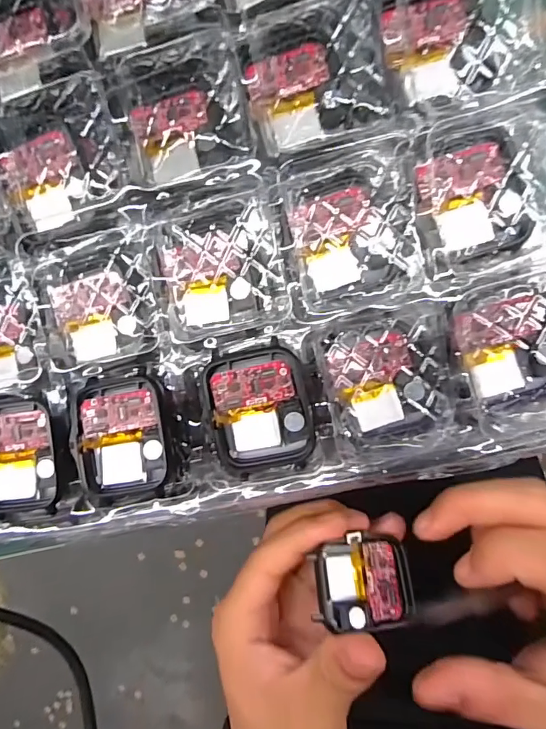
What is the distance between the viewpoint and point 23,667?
106.3 cm

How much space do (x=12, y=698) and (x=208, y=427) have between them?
1289 millimetres

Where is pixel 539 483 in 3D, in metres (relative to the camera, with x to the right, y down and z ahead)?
(0.102, 0.046, 0.176)

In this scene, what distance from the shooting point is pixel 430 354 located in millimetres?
165

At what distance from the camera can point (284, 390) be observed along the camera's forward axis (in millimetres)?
169

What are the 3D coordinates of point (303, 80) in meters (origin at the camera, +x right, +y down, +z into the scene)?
(0.011, -0.105, 0.170)

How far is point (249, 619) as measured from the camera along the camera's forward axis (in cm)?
21.1

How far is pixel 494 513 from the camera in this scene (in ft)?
0.58

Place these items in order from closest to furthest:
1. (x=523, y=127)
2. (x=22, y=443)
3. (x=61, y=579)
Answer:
(x=523, y=127), (x=22, y=443), (x=61, y=579)

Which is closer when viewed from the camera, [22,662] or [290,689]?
[290,689]

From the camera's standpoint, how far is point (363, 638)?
179mm

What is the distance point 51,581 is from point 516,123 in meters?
1.22

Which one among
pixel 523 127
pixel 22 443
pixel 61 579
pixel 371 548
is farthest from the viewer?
pixel 61 579

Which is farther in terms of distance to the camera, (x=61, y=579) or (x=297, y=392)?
(x=61, y=579)

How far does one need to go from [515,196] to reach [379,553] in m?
0.15

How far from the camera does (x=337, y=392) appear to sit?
0.561 feet

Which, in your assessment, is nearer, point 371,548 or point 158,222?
point 158,222

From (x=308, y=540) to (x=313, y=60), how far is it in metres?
0.19

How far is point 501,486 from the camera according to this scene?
180 millimetres

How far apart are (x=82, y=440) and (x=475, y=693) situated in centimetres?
17.5

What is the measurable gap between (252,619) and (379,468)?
0.10 metres

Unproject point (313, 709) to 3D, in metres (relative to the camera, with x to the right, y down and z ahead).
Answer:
(0.017, 0.140, 0.186)

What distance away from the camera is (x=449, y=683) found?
17.1 centimetres
